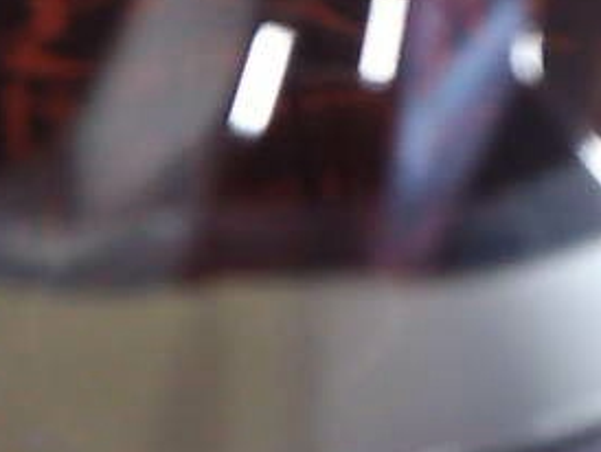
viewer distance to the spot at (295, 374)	31.2cm
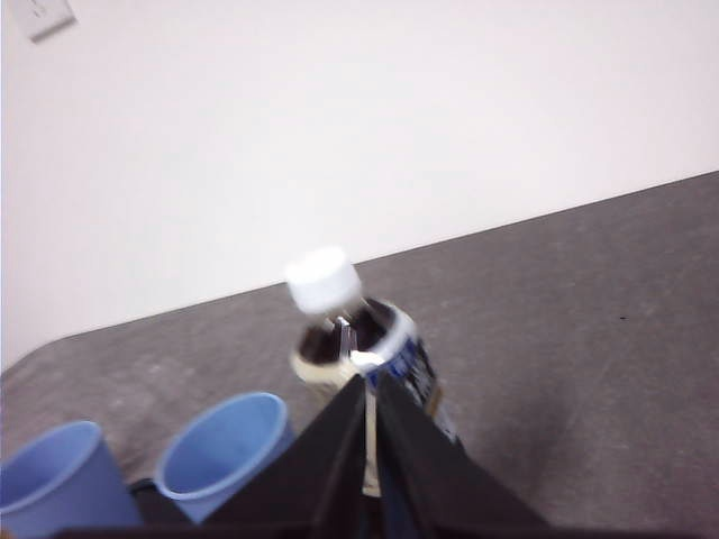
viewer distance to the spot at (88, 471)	35.1cm
